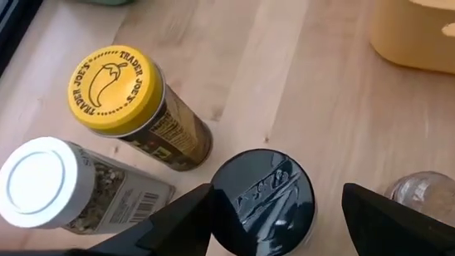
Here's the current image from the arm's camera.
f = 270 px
Question: Annotating this image, I draw a line starting at the gripper and ending at the white-lidded jar at (40, 180). Does it head right or left?
Answer: left

Question: Which direction word would mislead someone about where the black-lidded jar at (262, 204) is relative to the white-lidded jar at (40, 180), left or right?
Answer: left

Question: Suppose the camera faces due south. Is the black-lidded jar at (262, 204) on the east or west side of the yellow-lidded jar at (115, 90)?
Answer: west

Question: One statement says the yellow-lidded jar at (115, 90) is right of the image centre; another says it is left. Which should be rejected, the first or the second?
Answer: the first

Question: If you rotated this photo by 180 degrees, would the white-lidded jar at (40, 180) be the higher of the two, compared with the yellow-lidded jar at (115, 90)?
Answer: yes

